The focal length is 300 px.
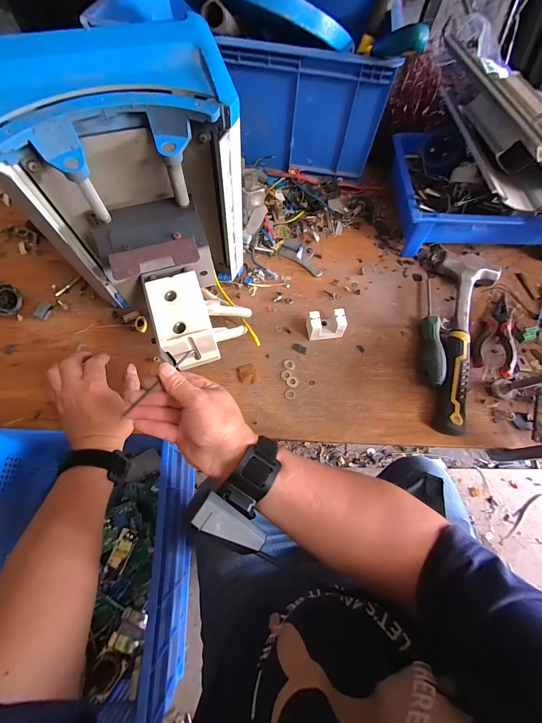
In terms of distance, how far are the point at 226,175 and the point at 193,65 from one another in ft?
0.283

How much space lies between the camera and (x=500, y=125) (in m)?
0.405

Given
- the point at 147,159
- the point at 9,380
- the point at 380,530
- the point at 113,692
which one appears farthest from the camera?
the point at 113,692

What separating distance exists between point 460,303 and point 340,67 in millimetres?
392

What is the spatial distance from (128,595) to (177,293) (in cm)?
83.3

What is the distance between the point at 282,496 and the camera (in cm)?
26.7

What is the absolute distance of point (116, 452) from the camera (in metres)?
0.362

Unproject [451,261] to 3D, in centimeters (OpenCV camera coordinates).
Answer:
(29.1, -16.2, 48.1)

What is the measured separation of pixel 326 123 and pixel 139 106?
0.378 m

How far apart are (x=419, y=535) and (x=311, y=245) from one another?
0.445m

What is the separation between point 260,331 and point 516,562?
1073 millimetres

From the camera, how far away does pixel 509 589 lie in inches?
8.47

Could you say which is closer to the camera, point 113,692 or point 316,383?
point 316,383

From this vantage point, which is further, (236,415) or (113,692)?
(113,692)

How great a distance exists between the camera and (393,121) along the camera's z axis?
1.796 feet

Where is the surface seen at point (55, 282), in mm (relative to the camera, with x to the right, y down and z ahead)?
(-342, -125, 474)

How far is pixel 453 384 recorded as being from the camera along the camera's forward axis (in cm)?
41.0

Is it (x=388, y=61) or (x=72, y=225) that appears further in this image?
(x=388, y=61)

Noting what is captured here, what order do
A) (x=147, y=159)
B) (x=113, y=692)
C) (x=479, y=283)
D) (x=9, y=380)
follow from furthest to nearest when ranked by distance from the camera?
(x=113, y=692) → (x=479, y=283) → (x=9, y=380) → (x=147, y=159)

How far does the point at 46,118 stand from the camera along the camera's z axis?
0.234 m

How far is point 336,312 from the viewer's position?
43.6cm

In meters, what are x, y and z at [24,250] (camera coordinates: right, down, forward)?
(-0.410, -0.185, 0.496)

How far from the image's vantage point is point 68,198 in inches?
11.64
